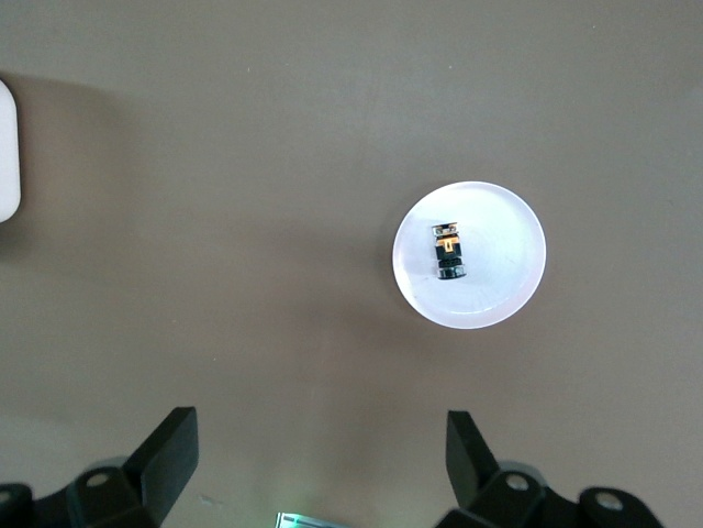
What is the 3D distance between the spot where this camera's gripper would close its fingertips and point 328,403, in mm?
470

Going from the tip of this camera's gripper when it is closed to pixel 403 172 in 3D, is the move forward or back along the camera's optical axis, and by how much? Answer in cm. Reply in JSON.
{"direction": "forward", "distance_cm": 36.4}

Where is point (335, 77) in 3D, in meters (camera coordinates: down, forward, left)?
(-0.226, 0.509, 0.022)

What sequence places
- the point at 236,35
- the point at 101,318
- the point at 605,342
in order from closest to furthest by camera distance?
the point at 236,35 → the point at 605,342 → the point at 101,318

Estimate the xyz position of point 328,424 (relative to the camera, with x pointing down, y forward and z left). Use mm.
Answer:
(231, 621, 37)

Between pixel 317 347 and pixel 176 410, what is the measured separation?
455mm

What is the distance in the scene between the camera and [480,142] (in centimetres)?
51.1

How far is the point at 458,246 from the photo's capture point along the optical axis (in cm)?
51.2

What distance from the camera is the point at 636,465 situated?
59.2 cm

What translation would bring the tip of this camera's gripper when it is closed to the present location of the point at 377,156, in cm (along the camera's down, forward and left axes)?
(-19.5, 36.2, -3.9)

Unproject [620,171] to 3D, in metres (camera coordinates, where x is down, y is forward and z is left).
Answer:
(-0.113, 0.504, -0.318)

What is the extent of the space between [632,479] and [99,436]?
80.0cm

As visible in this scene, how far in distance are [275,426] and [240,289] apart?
8.43 inches

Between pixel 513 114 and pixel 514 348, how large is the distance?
29.8 centimetres

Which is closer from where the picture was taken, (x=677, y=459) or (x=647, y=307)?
(x=647, y=307)

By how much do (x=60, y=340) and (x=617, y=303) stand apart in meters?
0.785

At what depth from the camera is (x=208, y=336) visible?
60.5 cm

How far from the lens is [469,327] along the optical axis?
550 mm

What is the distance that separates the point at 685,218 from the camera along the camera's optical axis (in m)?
0.510

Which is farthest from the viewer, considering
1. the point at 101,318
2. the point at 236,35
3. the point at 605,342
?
the point at 101,318

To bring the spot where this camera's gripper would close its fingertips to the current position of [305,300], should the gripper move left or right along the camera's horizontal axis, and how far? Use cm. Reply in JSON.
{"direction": "left", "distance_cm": 5.5}

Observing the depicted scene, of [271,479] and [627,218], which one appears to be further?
[271,479]

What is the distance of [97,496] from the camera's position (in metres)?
0.100

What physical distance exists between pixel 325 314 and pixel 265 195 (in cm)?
17.7

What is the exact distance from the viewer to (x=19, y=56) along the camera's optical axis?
53.7 cm

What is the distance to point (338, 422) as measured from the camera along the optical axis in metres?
0.619
